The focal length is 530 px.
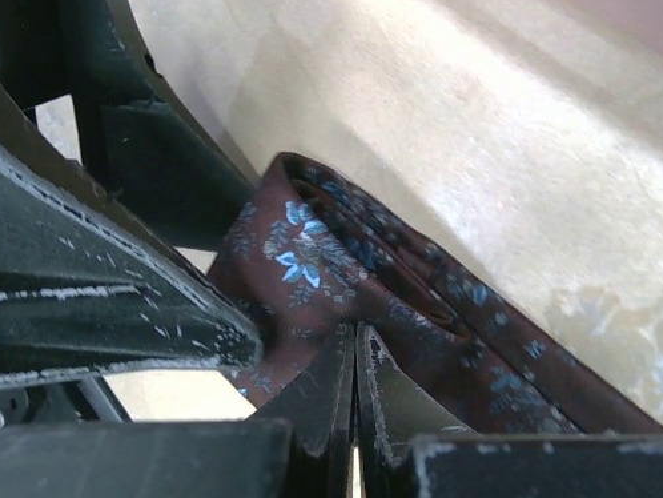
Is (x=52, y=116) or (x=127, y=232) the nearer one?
(x=127, y=232)

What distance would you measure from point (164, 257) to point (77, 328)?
0.104 feet

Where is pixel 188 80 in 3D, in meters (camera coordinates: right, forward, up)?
(-0.061, 0.229, 0.071)

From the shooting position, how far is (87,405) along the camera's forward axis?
0.285 m

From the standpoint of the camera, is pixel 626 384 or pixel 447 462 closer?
pixel 447 462

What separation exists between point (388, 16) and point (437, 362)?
116mm

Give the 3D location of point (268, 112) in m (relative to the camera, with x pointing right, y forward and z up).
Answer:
(-0.024, 0.207, 0.053)

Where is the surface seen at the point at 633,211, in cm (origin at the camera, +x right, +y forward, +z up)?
(8.5, 14.3, 1.1)

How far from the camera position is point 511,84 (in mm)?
159

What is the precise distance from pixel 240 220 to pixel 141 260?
0.039 meters

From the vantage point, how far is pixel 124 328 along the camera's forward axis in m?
0.136

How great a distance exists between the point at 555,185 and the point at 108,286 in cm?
12.6

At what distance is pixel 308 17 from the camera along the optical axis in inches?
7.71

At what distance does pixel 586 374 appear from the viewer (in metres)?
0.148

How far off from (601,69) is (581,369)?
86mm

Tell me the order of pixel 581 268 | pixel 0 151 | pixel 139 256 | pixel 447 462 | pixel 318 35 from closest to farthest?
pixel 447 462
pixel 0 151
pixel 139 256
pixel 581 268
pixel 318 35

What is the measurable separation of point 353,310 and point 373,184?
0.057m

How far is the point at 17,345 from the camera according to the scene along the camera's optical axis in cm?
13.5

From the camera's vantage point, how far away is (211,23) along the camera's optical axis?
0.724 ft

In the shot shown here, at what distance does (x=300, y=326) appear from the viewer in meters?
0.147

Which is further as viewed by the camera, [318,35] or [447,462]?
[318,35]

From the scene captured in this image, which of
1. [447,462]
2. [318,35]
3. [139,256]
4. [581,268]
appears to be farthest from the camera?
[318,35]

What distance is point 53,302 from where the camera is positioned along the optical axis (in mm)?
131
